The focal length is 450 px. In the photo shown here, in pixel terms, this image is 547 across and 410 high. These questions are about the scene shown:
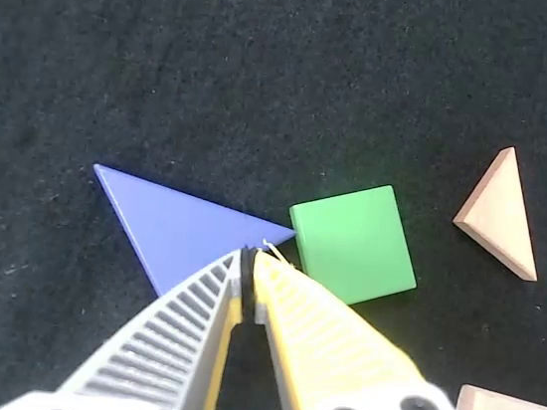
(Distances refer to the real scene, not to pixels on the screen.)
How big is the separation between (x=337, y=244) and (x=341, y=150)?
35mm

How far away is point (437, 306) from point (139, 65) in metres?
0.131

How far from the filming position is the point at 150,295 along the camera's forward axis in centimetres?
14.3

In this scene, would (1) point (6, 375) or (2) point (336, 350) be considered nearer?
(2) point (336, 350)

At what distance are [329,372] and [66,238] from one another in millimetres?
95

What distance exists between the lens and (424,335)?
158 mm

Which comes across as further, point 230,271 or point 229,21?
point 229,21

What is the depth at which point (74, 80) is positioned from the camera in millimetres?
146

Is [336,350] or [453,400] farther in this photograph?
[453,400]

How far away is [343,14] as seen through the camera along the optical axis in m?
0.165

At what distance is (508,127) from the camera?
0.565 feet

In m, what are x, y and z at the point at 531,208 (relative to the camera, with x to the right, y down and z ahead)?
(0.097, 0.001, 0.171)

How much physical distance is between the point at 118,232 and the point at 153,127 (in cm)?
3.6

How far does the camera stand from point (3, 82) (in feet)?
0.467

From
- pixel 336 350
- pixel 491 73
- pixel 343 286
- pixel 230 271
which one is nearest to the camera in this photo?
pixel 336 350

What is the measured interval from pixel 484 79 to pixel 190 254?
0.419 feet

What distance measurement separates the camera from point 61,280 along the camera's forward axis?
0.139 meters

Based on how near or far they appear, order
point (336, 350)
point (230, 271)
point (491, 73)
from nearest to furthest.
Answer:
1. point (336, 350)
2. point (230, 271)
3. point (491, 73)

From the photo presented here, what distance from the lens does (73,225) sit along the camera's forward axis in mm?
142

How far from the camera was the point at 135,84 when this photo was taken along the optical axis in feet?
0.490

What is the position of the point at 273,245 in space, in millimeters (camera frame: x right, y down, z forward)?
(0, 13, 146)

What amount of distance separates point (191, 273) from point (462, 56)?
0.129 meters

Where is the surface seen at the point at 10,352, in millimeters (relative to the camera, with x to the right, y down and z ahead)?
(-78, 44, 135)
